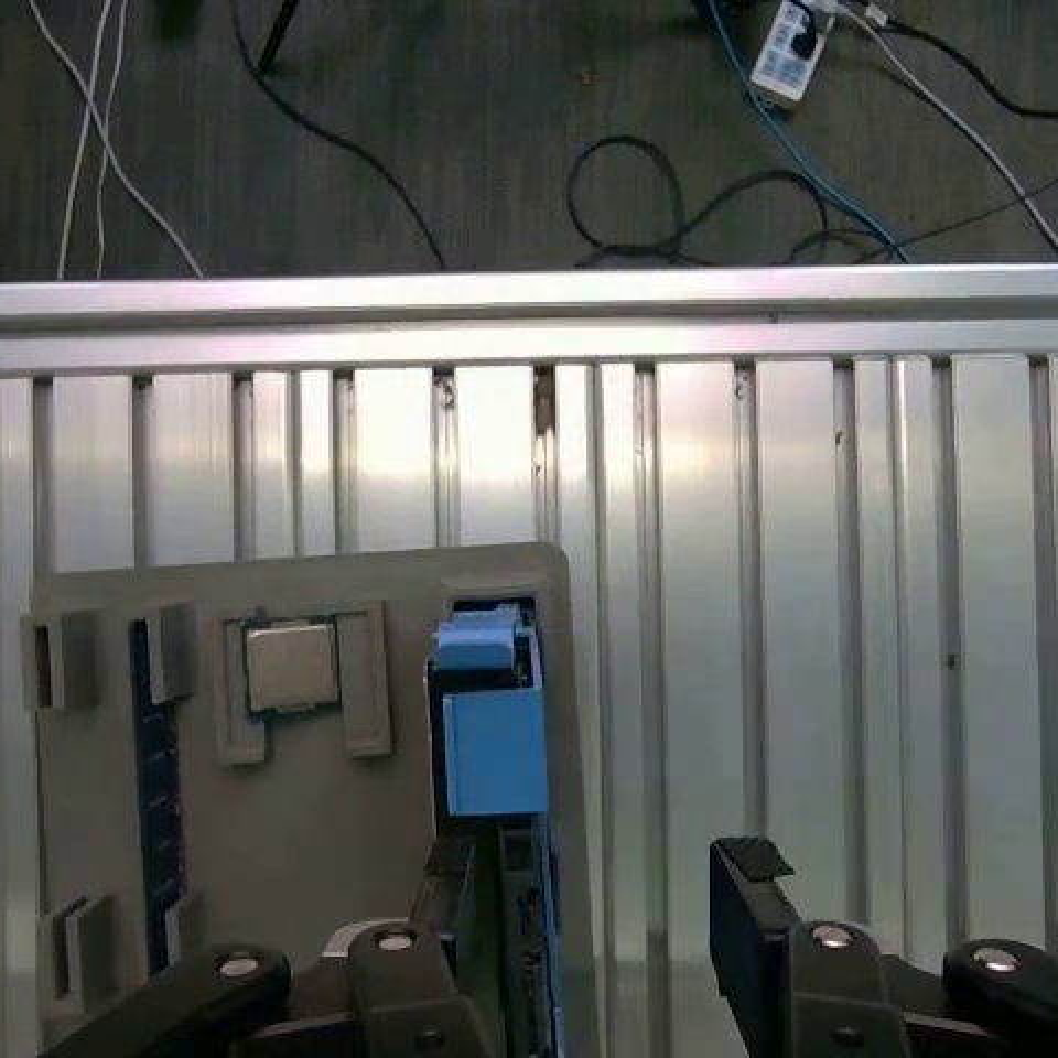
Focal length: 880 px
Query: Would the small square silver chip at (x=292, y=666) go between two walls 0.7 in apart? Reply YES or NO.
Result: NO.
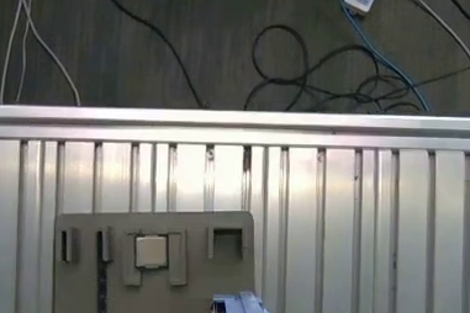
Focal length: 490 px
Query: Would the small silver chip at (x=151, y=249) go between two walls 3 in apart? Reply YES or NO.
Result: YES.
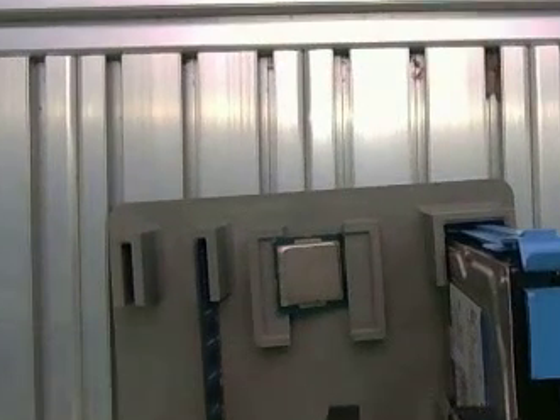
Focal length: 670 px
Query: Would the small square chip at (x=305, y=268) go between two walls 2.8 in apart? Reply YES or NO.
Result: YES.
